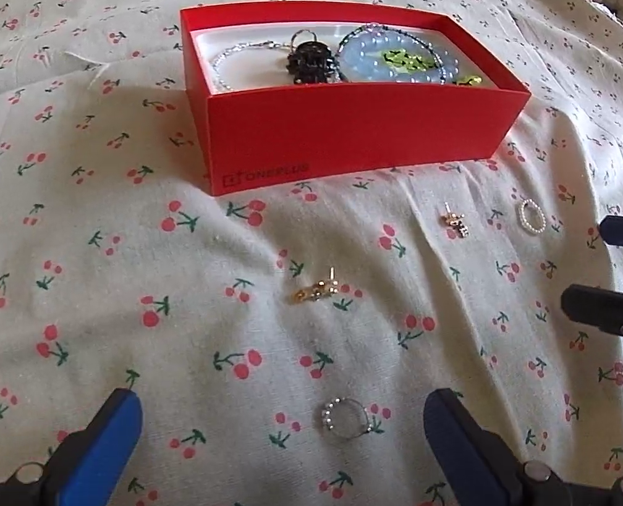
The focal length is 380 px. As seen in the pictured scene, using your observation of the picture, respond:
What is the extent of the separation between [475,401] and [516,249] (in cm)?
9.3

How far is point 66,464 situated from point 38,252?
0.372ft

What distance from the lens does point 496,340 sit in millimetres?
159

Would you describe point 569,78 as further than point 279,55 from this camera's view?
Yes

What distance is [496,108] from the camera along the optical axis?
18.0 cm

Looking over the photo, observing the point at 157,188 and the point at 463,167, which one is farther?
the point at 463,167

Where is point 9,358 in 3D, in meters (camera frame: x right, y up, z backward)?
(-0.123, -0.040, -0.115)

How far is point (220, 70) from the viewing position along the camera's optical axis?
0.552 feet

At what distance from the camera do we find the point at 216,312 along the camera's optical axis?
142 millimetres

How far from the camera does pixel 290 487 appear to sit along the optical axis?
0.371 ft

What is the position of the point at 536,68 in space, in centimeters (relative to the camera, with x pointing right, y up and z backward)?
(23.9, 19.9, -31.7)

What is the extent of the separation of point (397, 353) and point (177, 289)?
0.092m

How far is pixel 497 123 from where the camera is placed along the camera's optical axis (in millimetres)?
193

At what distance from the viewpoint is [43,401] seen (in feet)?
0.366

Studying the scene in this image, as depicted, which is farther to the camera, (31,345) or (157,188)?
(157,188)

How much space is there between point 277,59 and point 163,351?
15.1 cm

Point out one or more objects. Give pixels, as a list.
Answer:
- silver stone-set ring [346,420]

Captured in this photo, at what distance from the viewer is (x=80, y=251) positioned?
14.2 cm
